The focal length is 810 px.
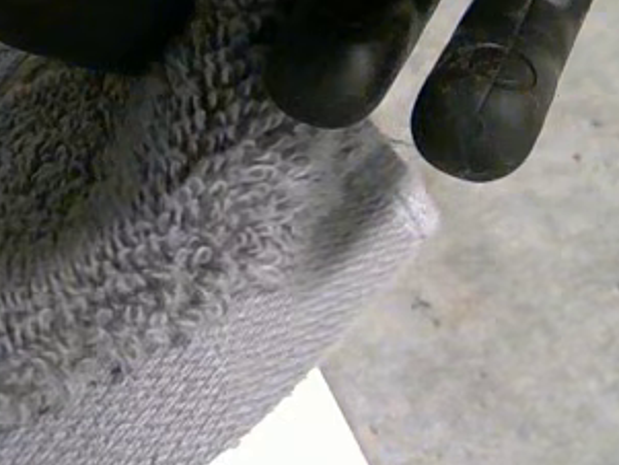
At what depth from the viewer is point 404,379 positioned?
690mm

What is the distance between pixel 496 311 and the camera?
2.142 ft

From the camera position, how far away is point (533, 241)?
0.633m

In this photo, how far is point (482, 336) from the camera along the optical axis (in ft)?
2.168

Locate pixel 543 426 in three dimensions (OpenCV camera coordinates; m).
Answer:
(0.180, 0.150, 0.662)

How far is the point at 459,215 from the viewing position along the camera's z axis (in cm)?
64.5

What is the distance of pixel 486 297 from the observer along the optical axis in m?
0.653

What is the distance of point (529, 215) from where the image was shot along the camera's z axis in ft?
2.063

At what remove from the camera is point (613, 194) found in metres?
0.607

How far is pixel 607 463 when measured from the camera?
65.2cm
